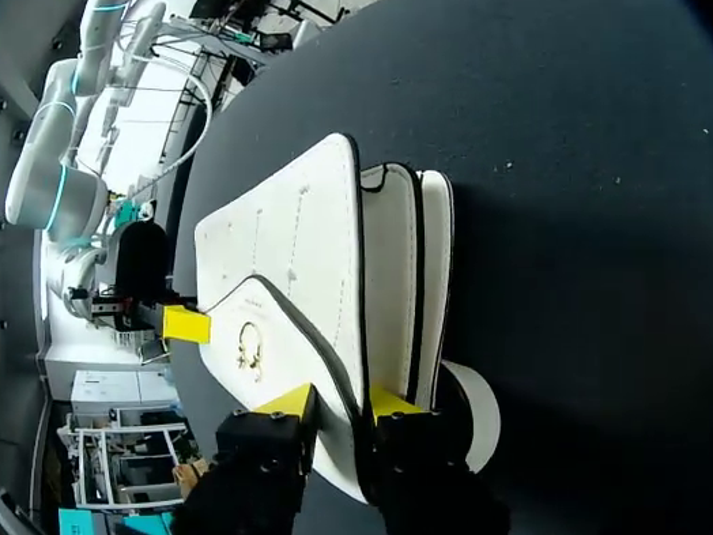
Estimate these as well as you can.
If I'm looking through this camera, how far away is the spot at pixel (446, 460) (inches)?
2.4
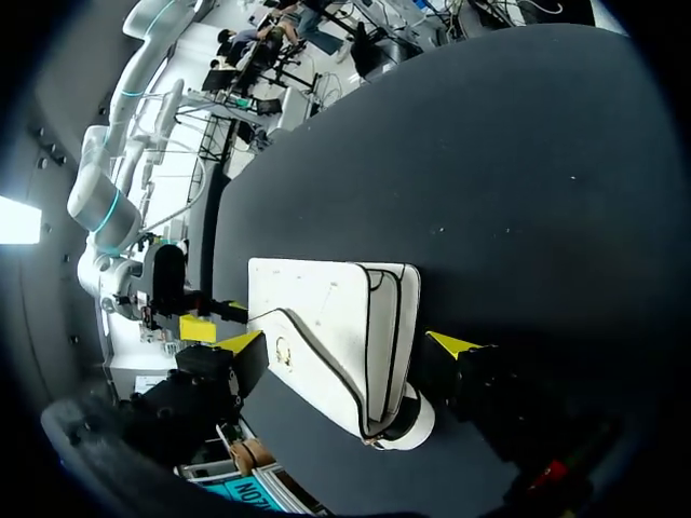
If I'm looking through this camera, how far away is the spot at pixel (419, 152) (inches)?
6.5
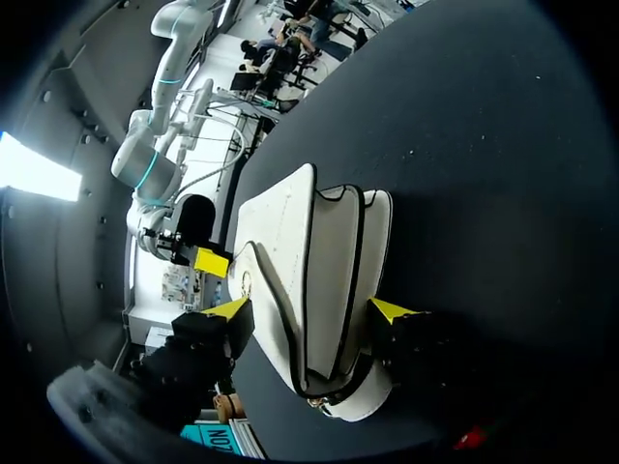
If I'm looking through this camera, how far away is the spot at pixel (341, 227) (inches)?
4.1
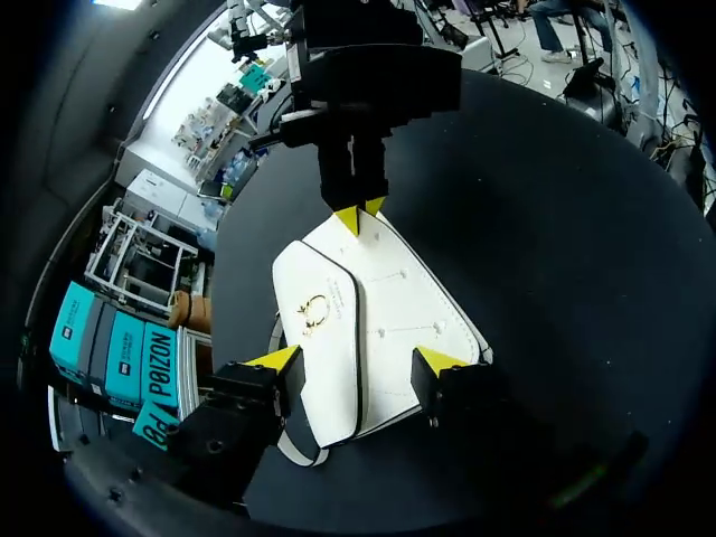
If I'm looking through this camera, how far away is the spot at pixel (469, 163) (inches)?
7.6
